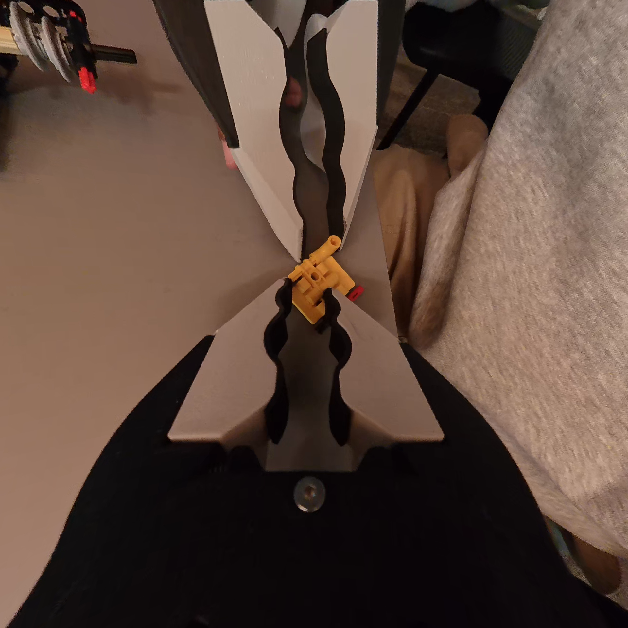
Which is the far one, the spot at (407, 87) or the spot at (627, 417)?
the spot at (407, 87)

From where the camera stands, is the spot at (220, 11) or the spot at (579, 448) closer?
the spot at (220, 11)

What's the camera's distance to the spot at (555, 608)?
3.9 centimeters

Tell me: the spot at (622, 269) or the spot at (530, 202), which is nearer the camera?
the spot at (622, 269)

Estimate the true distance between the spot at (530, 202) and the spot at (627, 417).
12.0 centimeters

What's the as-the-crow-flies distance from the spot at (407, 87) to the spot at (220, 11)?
171.4 centimeters

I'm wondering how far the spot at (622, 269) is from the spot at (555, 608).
15.3 centimeters

